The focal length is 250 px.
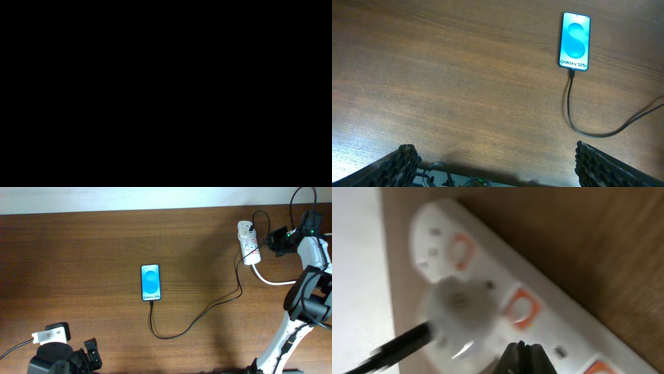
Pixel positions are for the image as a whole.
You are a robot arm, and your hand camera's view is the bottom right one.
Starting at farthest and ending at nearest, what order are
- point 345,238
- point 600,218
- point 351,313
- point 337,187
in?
point 351,313 > point 345,238 > point 337,187 > point 600,218

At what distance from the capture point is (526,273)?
13.9cm

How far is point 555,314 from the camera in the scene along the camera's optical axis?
125 mm

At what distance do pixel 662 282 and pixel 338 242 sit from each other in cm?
30.2

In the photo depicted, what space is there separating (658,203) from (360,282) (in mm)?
344

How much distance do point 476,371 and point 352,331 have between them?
0.306 m

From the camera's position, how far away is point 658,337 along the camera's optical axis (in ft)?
0.361

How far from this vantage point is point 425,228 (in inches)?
6.71

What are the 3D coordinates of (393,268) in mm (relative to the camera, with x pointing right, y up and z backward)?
(-132, 16, -328)

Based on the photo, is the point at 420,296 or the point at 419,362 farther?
the point at 419,362

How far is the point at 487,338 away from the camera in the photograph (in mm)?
135

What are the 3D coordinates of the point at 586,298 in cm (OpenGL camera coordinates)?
(4.8, -1.0, -13.0)

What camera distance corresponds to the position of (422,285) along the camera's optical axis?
0.937 ft

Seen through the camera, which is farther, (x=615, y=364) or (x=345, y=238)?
(x=345, y=238)

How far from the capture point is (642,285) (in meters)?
0.105

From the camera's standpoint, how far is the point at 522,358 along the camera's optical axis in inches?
3.26

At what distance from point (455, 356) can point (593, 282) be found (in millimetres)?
82
